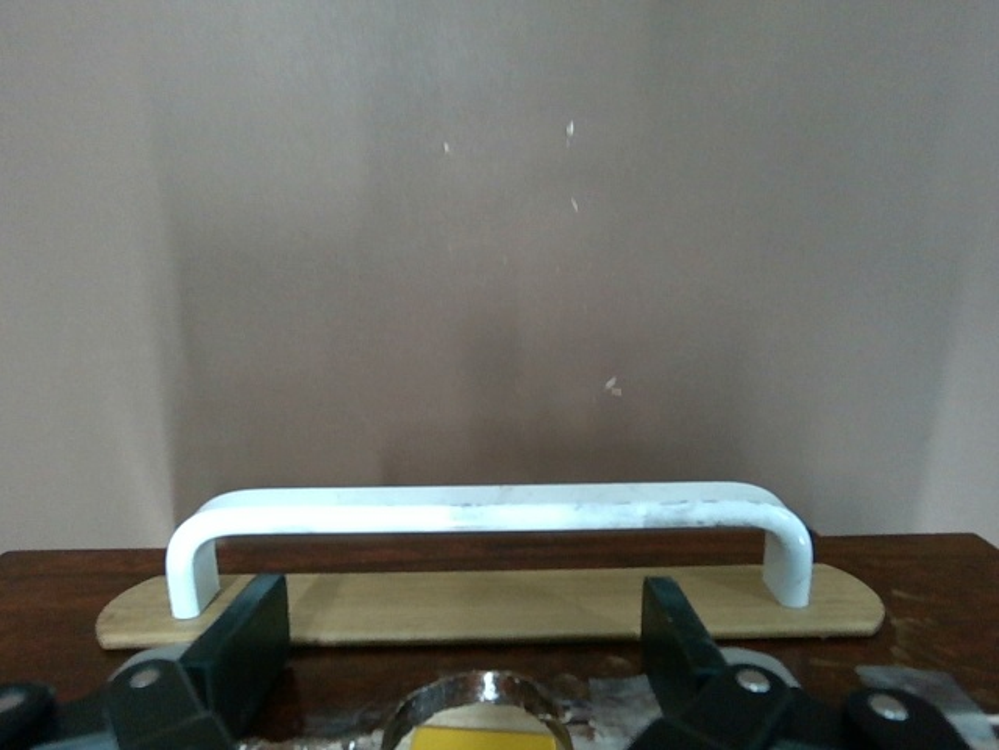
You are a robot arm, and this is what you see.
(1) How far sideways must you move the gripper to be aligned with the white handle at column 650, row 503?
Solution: Maybe 1.9 inches right.
